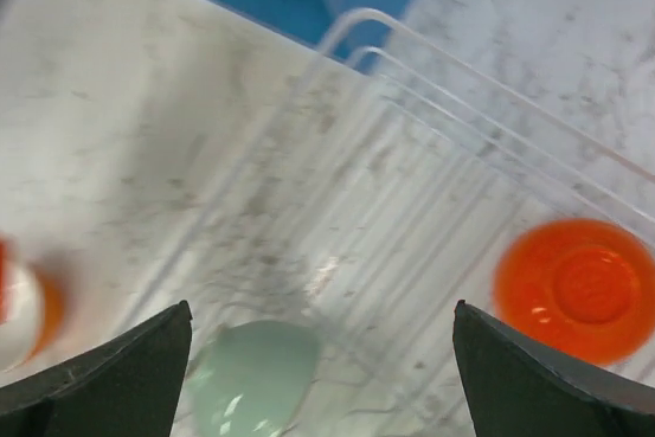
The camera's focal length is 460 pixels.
Query: Which side of the orange bowl @ column 578, row 286 do I nudge, right or left, so it ends up closer to the middle of the image? Answer in JSON.
Result: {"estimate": "right"}
Query: Ignoring the half of the frame that the part of the orange bowl @ column 578, row 286 is missing from, which half remains to look at, left or right? Answer in JSON.
Result: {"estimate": "right"}
